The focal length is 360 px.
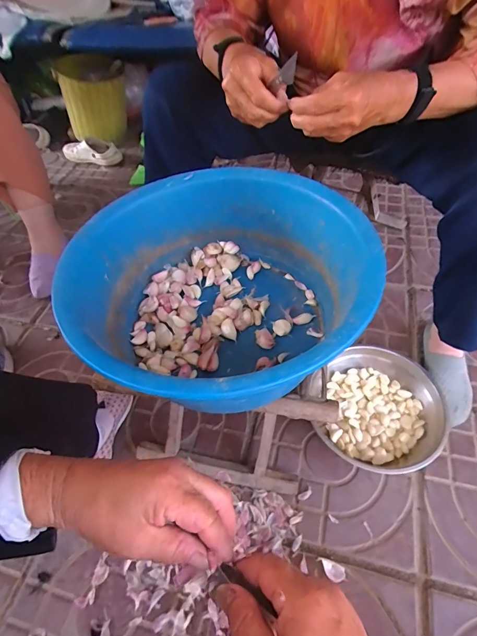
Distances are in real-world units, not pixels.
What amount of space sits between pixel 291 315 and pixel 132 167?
1043mm

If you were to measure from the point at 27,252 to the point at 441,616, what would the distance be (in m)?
1.209

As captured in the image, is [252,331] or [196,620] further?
[196,620]

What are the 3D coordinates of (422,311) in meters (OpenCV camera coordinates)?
(0.446, -0.015, 0.861)

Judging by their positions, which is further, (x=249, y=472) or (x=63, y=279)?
(x=249, y=472)

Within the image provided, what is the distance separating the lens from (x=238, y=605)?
21.9cm

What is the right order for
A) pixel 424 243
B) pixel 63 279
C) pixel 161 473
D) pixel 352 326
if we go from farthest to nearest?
pixel 424 243, pixel 63 279, pixel 352 326, pixel 161 473

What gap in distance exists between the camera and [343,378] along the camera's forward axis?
0.738m

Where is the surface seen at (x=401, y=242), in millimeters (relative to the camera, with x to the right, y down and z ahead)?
(469, -217, 1024)

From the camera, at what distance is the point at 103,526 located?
228 mm

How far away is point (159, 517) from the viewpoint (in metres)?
0.232

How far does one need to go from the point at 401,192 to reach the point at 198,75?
0.792 metres

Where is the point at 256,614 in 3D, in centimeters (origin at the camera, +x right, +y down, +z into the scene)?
(1.1, 17.8, 21.5)

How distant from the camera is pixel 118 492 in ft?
0.762

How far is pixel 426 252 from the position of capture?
3.233 feet

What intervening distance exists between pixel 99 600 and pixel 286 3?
1011 millimetres

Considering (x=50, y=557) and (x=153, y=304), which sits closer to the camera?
(x=153, y=304)

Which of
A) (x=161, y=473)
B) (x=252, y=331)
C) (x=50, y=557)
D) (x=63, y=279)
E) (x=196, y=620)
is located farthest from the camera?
(x=50, y=557)

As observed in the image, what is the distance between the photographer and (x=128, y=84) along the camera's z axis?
119.7 cm

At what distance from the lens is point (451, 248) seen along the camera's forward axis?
0.571 m

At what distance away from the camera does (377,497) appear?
0.626 metres

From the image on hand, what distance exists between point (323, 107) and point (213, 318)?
29.1 cm

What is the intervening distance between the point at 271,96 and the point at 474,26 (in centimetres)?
31.7
